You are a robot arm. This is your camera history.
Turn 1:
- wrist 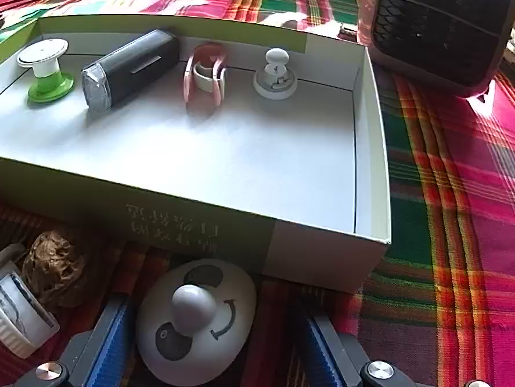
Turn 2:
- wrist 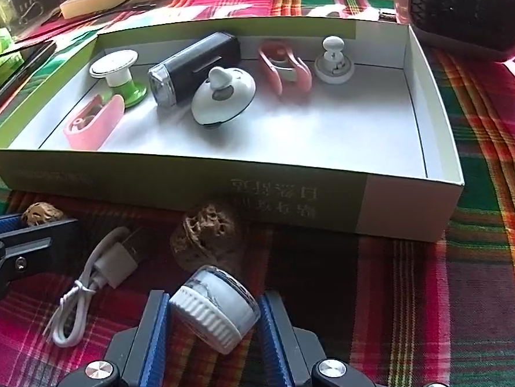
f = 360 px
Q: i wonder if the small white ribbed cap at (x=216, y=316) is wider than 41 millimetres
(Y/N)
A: N
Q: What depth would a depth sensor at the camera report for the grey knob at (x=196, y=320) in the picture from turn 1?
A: 99 millimetres.
